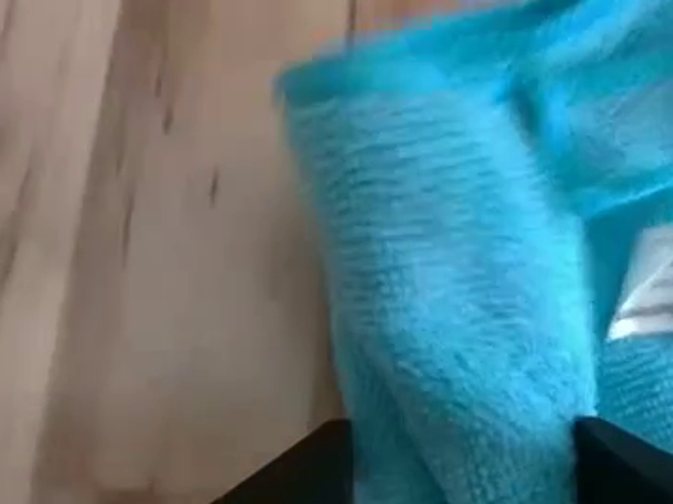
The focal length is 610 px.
Would lining up on the light blue microfiber towel @ <529, 130> mean heading right?
yes
In the direction the gripper is pointing, how far off is the light blue microfiber towel @ <529, 130>? Measure in meters. Answer in a sentence.
In the gripper's forward direction, the gap from the tips to the light blue microfiber towel @ <529, 130> measures 0.034 m.
